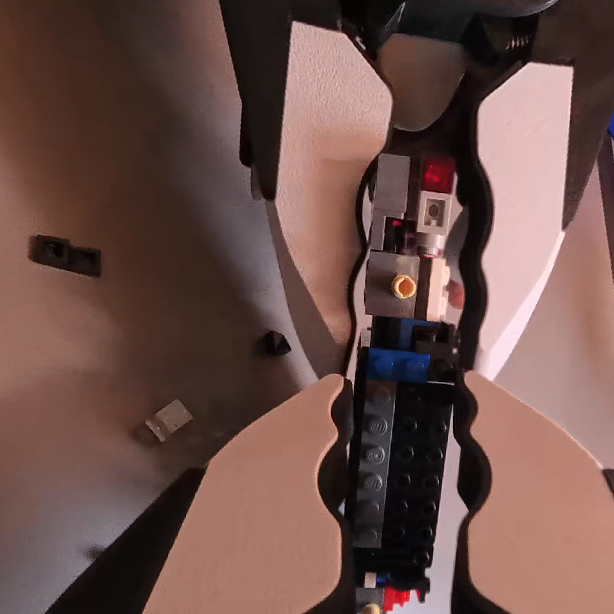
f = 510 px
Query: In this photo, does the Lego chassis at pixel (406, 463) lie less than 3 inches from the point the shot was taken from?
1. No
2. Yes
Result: 1
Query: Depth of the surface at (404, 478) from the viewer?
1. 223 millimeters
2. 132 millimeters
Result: 2
